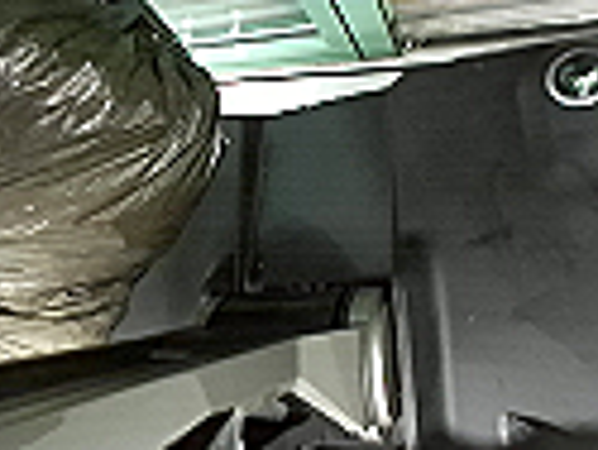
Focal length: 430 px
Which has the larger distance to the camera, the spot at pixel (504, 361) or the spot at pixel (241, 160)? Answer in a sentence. That would be the spot at pixel (241, 160).
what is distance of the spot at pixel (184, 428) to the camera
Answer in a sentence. The camera is 17.3cm from the spot at pixel (184, 428).
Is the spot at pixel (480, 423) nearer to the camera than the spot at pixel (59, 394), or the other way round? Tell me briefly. Should be the spot at pixel (59, 394).
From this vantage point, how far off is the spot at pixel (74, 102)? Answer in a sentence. It's 25.7cm away.
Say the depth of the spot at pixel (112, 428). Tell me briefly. Looks like 14.8cm.
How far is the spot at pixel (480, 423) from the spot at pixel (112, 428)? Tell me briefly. About 29.6cm, straight-line.
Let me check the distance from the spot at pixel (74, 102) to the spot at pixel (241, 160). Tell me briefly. approx 29.1cm
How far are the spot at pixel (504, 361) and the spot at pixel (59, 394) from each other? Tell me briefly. Just about 31.5cm.
